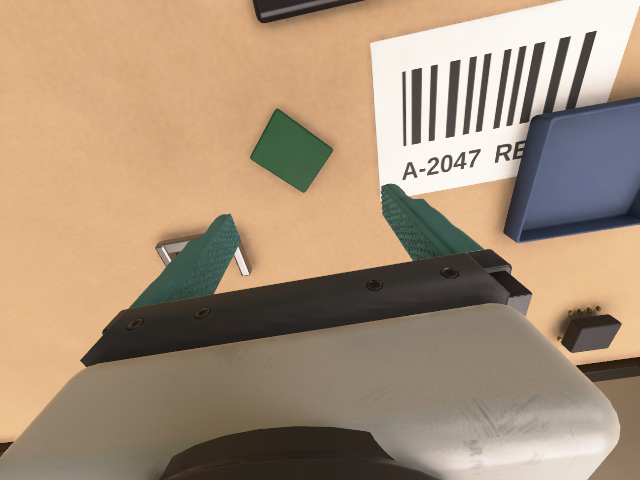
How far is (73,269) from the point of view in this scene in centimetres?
28.0

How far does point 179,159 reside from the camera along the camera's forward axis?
22.6 centimetres

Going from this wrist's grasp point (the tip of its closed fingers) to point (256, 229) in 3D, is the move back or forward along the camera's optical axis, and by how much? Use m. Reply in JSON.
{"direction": "forward", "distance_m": 0.078}

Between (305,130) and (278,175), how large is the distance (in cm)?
4.7

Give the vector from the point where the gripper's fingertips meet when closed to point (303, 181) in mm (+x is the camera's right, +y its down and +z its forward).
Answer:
(-7, -37, 50)

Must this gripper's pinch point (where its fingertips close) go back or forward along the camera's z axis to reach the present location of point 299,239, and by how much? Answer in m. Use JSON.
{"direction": "forward", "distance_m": 0.086}

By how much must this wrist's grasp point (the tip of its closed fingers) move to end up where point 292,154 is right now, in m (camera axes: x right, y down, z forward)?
(-0.016, -0.058, 0.038)

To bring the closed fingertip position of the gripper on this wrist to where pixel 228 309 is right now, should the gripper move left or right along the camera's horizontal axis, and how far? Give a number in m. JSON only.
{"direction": "left", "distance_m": 0.017}

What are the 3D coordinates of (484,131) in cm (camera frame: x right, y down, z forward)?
(14.8, -9.7, 22.1)

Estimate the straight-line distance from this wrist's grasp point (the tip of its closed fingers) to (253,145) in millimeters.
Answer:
92

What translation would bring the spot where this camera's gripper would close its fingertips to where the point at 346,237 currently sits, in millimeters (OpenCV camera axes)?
(38, 16, 86)

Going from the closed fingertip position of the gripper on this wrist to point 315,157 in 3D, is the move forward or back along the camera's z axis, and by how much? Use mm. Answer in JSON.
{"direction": "forward", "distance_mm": 39}

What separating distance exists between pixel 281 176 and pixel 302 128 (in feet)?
0.152

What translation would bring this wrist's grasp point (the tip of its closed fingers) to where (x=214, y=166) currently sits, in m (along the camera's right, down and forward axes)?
(-0.089, -0.049, 0.045)

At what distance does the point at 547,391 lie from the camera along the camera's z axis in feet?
0.128

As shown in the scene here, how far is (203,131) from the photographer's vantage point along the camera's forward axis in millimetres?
215

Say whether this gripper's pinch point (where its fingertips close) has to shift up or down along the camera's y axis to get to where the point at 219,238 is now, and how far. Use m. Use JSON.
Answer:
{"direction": "down", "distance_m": 0.018}

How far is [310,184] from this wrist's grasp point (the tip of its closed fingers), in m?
0.063

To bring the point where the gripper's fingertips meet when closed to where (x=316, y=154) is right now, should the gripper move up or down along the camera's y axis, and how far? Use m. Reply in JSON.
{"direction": "up", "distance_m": 0.058}

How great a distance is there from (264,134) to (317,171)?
0.056 meters
